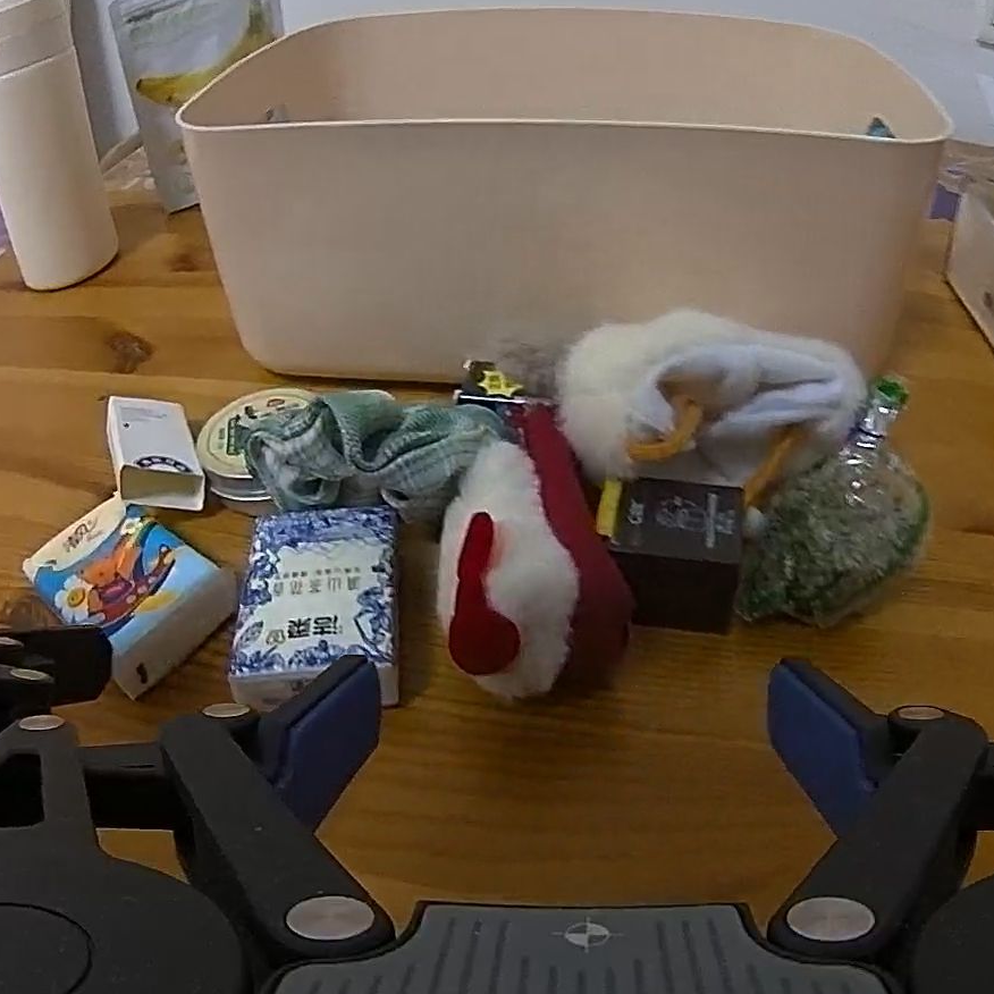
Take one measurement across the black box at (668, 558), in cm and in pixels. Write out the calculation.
Real size ≈ 4.3 cm
Endpoints: (661, 626), (676, 482)
Apparent size = √((676 − 661)² + (626 − 482)²) = 145 px
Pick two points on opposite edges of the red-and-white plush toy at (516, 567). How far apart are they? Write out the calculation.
Real size ≈ 6.5 cm
Endpoints: (474, 462), (564, 684)
Apparent size = √((564 − 474)² + (684 − 462)²) = 240 px
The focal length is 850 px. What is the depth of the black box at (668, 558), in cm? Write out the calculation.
Distance from the camera = focal length × real size / apparent size = 850 × 4.3 / 145 = 25.2 cm
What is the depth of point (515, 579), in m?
0.196
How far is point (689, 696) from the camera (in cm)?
23.3
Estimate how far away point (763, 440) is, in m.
0.267
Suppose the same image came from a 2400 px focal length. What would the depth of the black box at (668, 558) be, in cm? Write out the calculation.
Distance from the camera = focal length × real size / apparent size = 2400 × 4.3 / 145 = 71.2 cm
